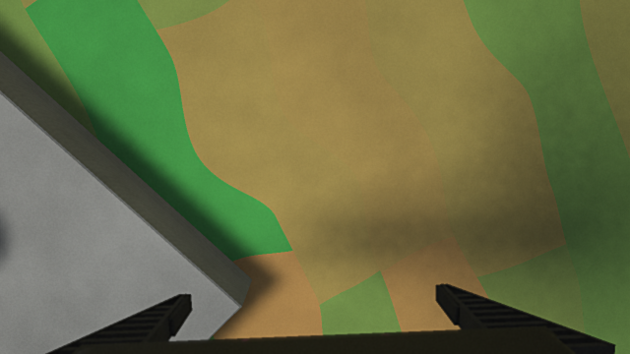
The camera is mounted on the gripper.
Quick one: depth of the spot at pixel (146,216) in mm? Number only.
183
Let me know whether the box at pixel (90,234) is farther from the camera than 290 millimeters.
no
What depth would a depth sensor at the camera report for the spot at pixel (396,188) in mm? Number only.
216
How far from the camera would you say the spot at pixel (1,147) is in mm? Number only.
173
Depth to the spot at pixel (283,131), please. I need it in mm. Number only.
210
